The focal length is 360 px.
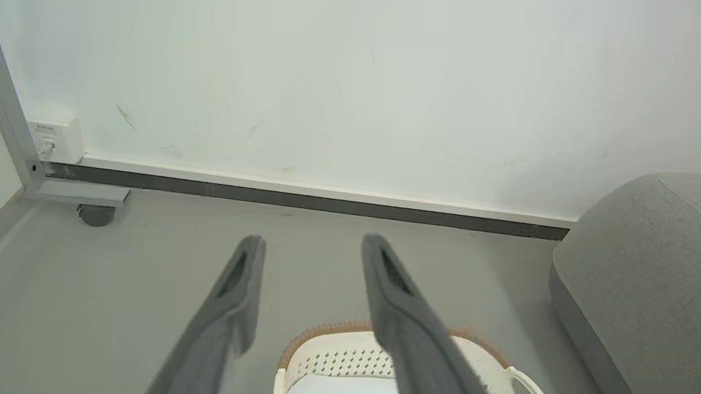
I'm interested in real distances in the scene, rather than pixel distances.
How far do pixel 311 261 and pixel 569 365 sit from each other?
0.506m

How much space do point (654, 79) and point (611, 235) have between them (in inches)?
14.14

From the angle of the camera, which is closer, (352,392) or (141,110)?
(352,392)

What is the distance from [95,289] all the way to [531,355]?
2.566 ft

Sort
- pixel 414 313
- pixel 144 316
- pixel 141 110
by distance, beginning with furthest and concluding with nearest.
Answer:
1. pixel 141 110
2. pixel 144 316
3. pixel 414 313

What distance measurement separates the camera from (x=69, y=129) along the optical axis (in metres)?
0.654

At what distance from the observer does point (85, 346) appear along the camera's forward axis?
1.550ft

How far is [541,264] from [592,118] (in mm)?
336

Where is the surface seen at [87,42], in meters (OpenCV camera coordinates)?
(-0.479, -0.287, 0.600)

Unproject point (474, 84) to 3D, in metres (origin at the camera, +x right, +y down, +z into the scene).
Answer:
(0.233, -0.213, 0.721)

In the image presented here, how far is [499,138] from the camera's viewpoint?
793 millimetres

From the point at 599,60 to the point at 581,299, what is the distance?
0.437 m

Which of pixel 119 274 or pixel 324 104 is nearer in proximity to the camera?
pixel 119 274

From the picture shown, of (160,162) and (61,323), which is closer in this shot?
(61,323)

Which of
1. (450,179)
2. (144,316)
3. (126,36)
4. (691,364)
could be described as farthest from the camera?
(450,179)

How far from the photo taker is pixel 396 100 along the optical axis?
0.725 meters

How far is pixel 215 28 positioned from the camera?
2.016 ft

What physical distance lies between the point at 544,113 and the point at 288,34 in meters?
0.527

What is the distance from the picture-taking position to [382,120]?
2.447 feet

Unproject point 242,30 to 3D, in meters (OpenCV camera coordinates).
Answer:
(-0.190, -0.295, 0.622)

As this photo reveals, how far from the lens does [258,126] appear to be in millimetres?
730

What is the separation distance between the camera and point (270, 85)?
683mm

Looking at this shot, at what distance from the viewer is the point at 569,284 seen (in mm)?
660
